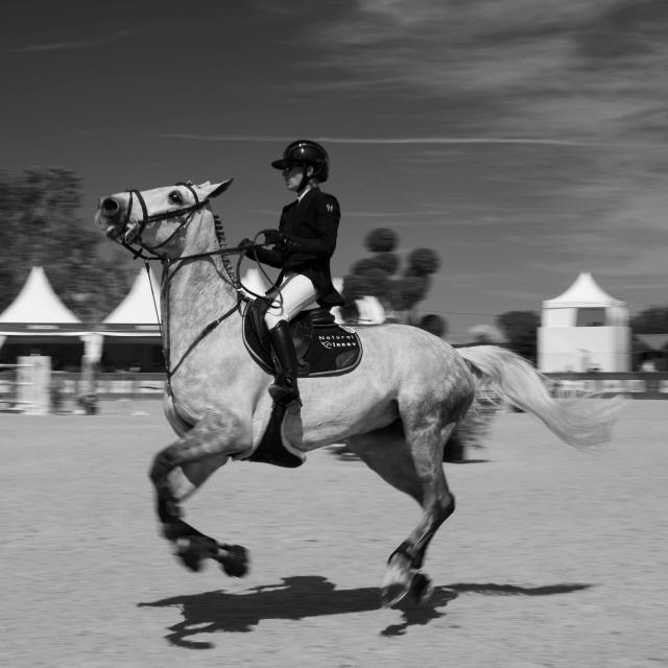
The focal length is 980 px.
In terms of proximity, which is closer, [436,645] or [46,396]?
[436,645]

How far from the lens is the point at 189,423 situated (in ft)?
18.5

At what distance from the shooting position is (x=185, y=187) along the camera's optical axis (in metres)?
5.91

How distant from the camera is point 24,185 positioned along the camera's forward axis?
60000 millimetres

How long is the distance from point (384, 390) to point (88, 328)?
31.4 m

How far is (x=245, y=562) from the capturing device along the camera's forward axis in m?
5.58

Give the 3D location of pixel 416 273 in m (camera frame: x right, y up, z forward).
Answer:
(5.32, 3.85, 62.84)

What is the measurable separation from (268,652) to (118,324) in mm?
32120

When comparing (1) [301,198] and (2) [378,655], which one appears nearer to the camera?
(2) [378,655]

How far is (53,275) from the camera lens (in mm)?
58625

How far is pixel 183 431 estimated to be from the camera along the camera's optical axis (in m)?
5.69

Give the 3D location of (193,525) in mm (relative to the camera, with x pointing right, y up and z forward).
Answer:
(-1279, -1745, 8938)

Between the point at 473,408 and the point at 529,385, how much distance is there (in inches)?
18.1

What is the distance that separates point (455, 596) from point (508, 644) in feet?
3.88

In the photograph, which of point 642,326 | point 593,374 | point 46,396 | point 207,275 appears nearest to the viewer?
point 207,275

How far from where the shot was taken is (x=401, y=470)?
21.4ft

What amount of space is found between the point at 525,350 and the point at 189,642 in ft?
149

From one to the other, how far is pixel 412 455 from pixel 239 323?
1.44 metres

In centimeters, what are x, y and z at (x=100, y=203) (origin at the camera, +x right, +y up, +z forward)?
(-133, 75, 559)

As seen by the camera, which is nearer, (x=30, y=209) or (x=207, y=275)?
(x=207, y=275)

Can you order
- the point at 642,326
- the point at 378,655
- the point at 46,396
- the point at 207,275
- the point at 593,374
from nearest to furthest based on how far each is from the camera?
the point at 378,655 < the point at 207,275 < the point at 46,396 < the point at 593,374 < the point at 642,326

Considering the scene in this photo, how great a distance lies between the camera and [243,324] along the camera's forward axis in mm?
5859

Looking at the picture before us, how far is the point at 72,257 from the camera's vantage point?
5988 cm
